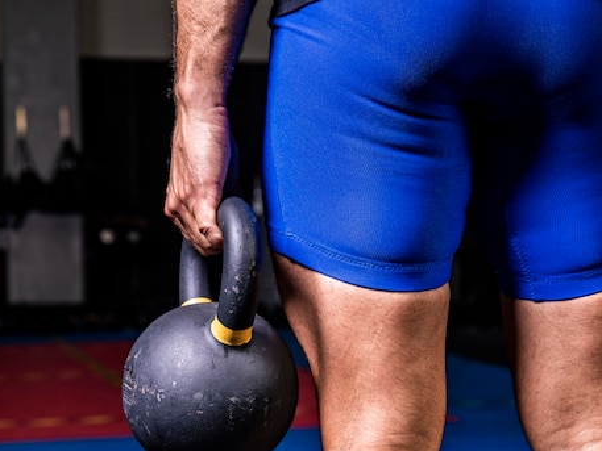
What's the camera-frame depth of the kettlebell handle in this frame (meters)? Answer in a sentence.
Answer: I'd say 1.48 metres.
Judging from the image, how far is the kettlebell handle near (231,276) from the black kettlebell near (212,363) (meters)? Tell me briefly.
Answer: About 0.09 metres, straight-line.
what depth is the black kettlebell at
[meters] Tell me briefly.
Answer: Roughly 1.51 metres.
